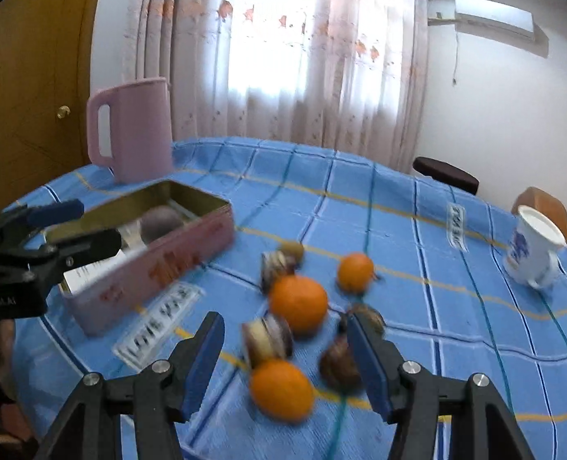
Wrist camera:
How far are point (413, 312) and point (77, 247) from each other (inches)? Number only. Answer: 10.4
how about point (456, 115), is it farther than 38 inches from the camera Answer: Yep
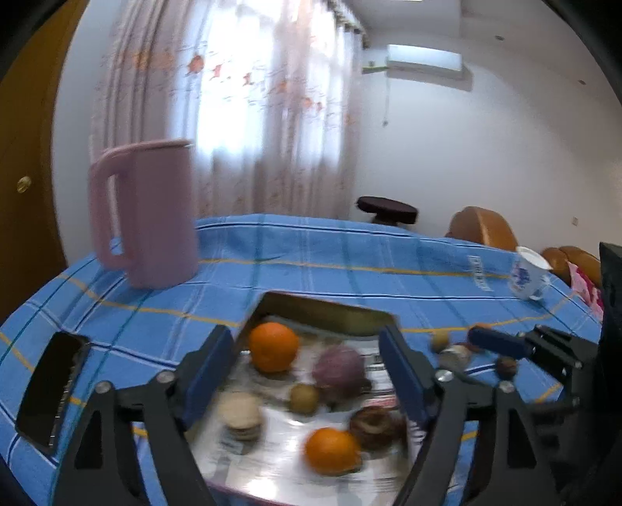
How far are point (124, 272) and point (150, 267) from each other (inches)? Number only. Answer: 3.6
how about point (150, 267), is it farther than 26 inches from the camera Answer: Nope
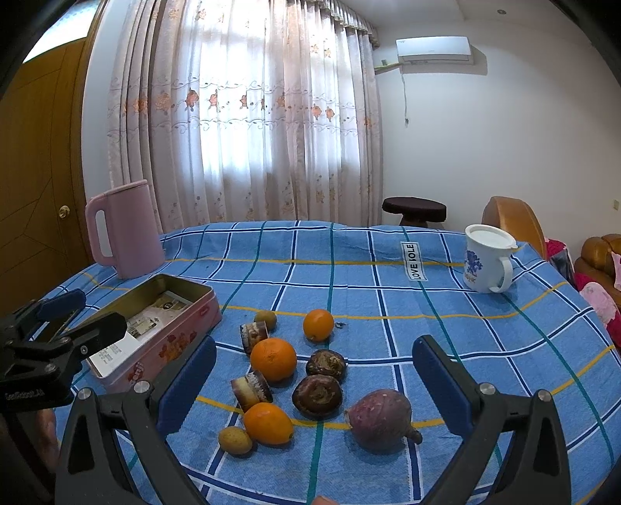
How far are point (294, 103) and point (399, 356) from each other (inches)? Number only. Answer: 63.9
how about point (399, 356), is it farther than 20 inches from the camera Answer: Nope
